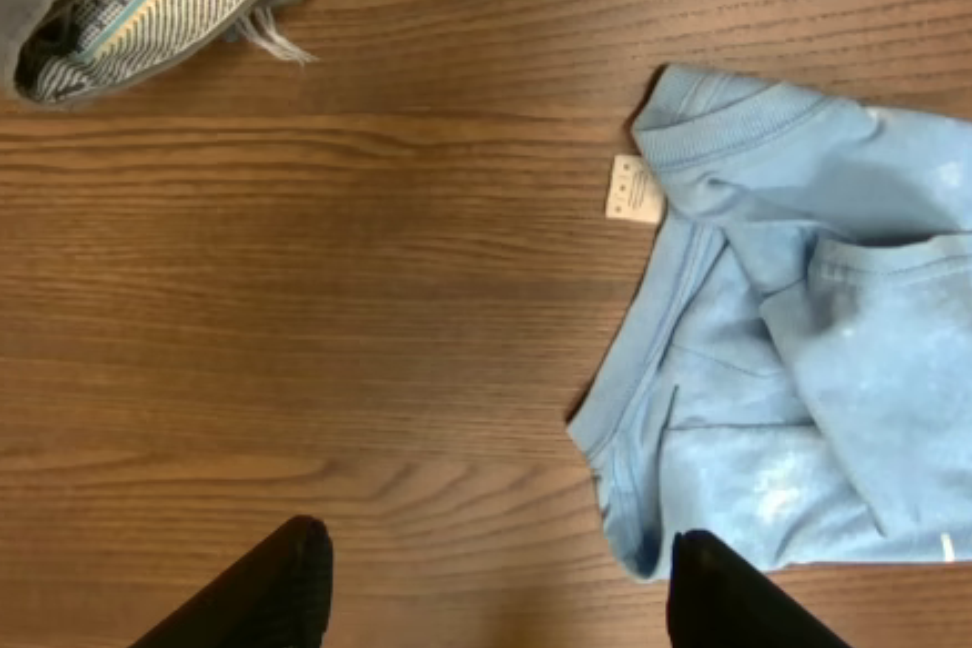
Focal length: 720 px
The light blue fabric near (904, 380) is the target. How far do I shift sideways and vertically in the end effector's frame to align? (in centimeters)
15.2 centimeters right; 7.5 centimeters down

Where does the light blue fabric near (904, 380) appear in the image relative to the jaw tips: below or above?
above

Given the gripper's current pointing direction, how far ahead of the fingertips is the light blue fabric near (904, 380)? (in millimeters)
161 millimeters

